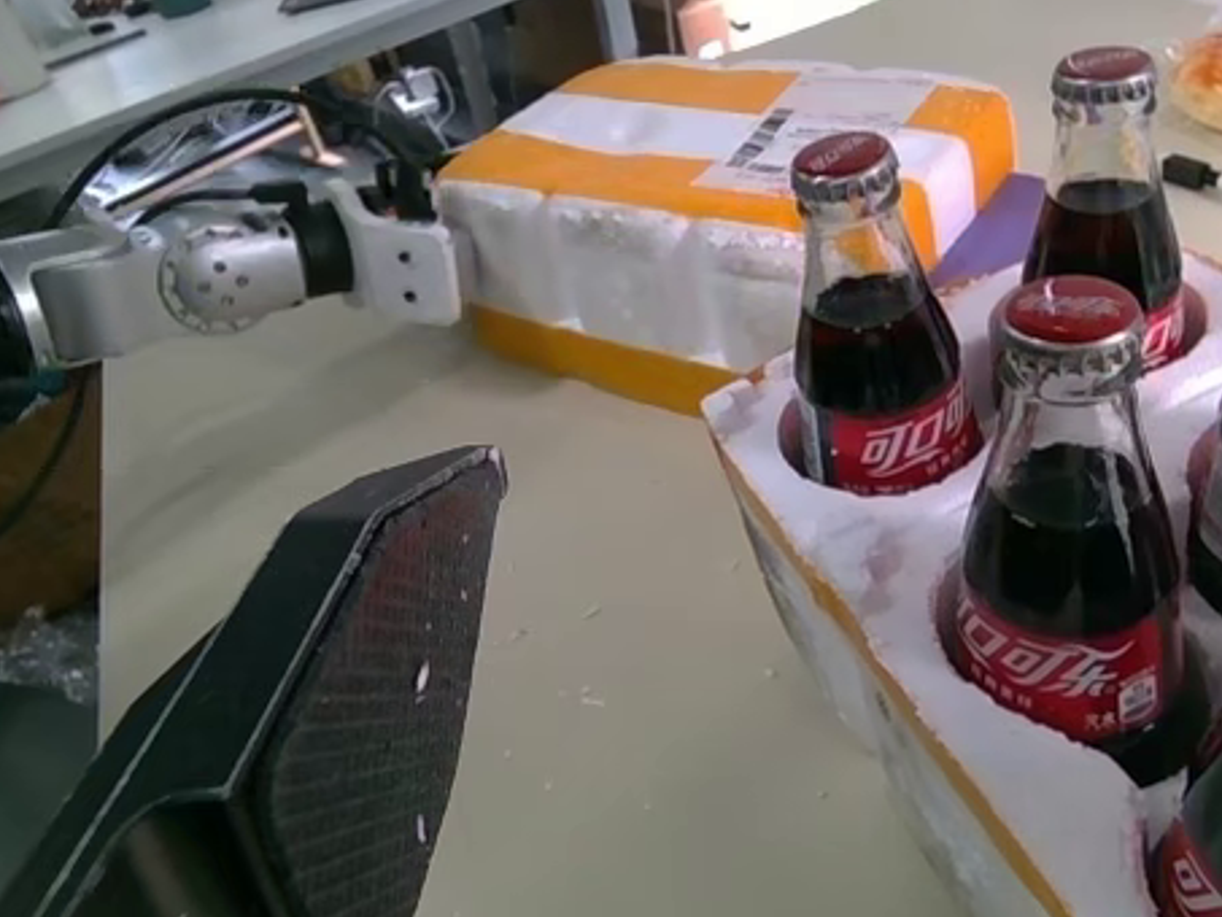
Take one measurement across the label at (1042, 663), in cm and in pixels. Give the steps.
Actual size ≈ 4.2 cm
Edge pixels: (965, 657), (1169, 675)
Size in pixels = √((1169 - 965)² + (675 - 657)²) = 205 px
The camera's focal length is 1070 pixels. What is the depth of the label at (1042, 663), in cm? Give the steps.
Distance = focal length · actual size / size in pixels = 1070 · 4.2 / 205 = 21.9 cm
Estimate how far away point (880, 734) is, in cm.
28.1
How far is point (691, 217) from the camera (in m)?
0.421
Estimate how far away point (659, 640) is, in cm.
38.0
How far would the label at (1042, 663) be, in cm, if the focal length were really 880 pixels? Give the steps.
Distance = focal length · actual size / size in pixels = 880 · 4.2 / 205 = 18.0 cm
